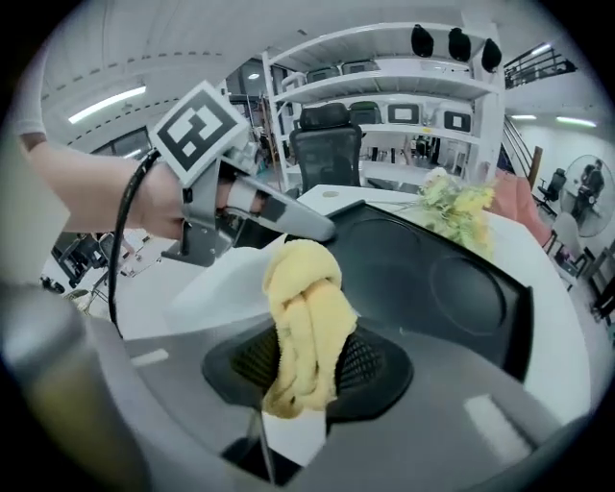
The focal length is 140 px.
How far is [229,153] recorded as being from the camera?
0.11 meters

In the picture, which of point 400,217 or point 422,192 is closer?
point 400,217

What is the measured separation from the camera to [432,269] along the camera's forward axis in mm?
111

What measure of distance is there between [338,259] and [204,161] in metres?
0.15

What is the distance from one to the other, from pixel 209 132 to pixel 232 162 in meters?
0.04

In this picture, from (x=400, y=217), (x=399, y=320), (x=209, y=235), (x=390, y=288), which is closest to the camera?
(x=399, y=320)

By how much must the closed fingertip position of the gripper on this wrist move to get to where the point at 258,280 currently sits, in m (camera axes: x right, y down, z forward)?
(-0.076, 0.010, 0.113)

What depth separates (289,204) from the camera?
0.13m

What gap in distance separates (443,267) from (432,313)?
54 millimetres

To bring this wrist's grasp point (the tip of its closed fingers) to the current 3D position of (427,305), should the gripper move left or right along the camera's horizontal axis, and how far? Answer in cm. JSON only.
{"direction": "right", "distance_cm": 9.7}

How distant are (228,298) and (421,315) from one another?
0.783 feet

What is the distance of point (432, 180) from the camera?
1.136 feet

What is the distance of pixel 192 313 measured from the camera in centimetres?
17.4

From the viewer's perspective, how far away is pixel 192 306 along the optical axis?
0.18 metres

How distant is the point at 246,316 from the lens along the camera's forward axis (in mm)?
172

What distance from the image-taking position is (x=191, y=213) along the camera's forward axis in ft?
0.35

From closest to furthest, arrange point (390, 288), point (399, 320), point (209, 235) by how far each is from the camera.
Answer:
point (399, 320) < point (390, 288) < point (209, 235)

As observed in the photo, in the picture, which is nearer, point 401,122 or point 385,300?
point 385,300

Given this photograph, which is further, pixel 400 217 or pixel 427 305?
pixel 400 217

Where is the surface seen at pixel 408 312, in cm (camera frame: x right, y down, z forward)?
(7.3, 5.3, 8.9)

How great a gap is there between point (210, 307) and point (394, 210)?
0.44 m

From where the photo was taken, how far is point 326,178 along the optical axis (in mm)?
1046

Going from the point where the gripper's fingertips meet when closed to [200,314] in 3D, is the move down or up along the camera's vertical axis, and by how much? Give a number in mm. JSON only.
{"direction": "down", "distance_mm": 59}

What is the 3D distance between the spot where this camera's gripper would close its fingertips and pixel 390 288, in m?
0.07

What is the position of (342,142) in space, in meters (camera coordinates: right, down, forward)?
(0.227, -0.709, 0.911)

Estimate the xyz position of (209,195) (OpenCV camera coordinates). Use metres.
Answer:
(-0.086, -0.039, 0.105)

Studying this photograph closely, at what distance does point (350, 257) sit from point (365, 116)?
149.5 centimetres
